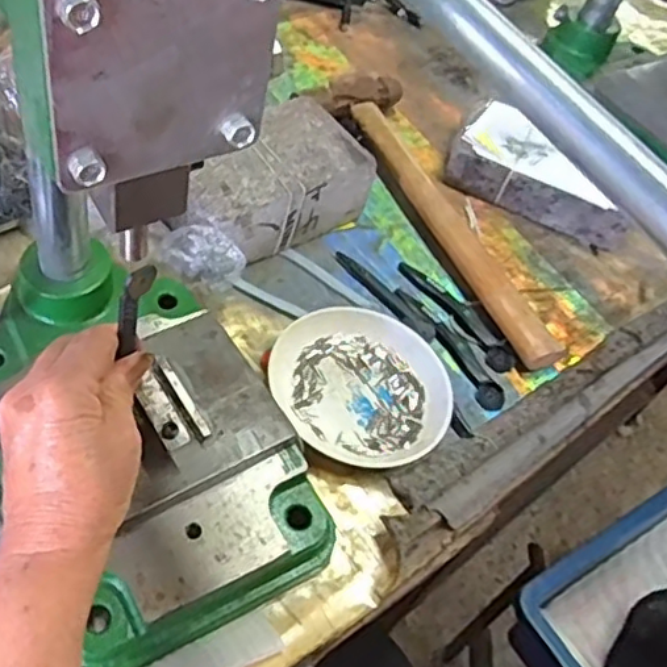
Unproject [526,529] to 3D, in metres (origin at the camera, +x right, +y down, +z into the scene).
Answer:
(0.252, 0.260, 1.086)

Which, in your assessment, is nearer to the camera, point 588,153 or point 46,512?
point 588,153

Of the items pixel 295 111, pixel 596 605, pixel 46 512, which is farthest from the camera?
pixel 596 605

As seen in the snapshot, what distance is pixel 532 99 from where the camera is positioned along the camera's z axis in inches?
8.91

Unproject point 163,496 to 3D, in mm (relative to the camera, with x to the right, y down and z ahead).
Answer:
(-90, 85, 393)

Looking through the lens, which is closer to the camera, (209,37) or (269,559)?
(209,37)

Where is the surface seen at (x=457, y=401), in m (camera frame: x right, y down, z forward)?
(0.080, 0.044, 0.525)

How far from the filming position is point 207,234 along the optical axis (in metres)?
0.51

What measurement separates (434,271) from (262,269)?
135mm

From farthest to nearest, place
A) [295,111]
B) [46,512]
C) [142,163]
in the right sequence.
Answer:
[295,111], [46,512], [142,163]

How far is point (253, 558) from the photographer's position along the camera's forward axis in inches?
15.54

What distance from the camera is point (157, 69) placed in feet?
0.72

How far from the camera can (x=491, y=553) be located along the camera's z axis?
1.07m

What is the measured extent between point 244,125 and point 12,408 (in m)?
0.16

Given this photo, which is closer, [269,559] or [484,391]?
[269,559]

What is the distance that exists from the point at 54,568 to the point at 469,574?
2.718 feet

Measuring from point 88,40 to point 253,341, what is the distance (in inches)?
13.23

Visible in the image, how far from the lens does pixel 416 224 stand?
627mm

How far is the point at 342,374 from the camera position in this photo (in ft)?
1.71

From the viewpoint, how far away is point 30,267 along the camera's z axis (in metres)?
0.44

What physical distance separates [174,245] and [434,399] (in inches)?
7.98

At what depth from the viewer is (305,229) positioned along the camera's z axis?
0.58 metres

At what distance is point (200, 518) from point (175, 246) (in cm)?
19.3
